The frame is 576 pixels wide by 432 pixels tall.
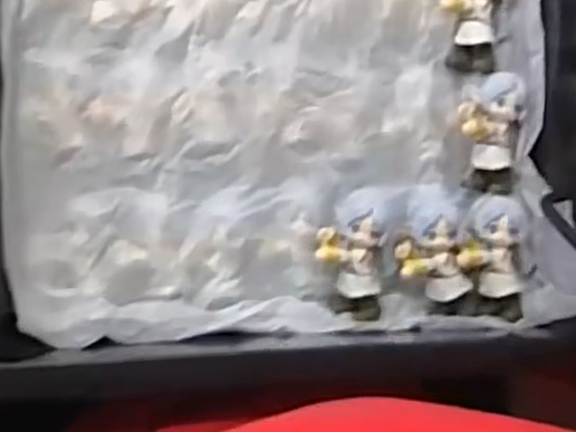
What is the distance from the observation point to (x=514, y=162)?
1.370 ft

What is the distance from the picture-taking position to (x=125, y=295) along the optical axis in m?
0.40

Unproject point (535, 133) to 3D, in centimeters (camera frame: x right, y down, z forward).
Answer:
(12.6, -4.2, 41.1)

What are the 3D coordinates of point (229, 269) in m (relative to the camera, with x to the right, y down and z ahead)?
(-0.029, 0.026, 0.403)

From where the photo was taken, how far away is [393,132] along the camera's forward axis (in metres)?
0.42

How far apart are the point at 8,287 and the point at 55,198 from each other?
4.7cm

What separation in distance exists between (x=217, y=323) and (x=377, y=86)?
0.14m

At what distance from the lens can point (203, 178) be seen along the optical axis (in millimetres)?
414

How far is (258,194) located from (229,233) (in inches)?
0.98

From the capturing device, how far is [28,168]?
0.39 meters

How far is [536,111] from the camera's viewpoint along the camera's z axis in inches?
16.10

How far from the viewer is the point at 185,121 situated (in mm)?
404

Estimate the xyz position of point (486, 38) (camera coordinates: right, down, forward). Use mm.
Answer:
(100, -90, 408)

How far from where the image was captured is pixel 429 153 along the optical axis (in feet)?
1.38

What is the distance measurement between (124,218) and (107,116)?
51 millimetres

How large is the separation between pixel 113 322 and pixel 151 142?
0.308ft

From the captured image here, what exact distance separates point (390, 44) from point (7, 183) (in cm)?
20.2

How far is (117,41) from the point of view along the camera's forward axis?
0.41 m
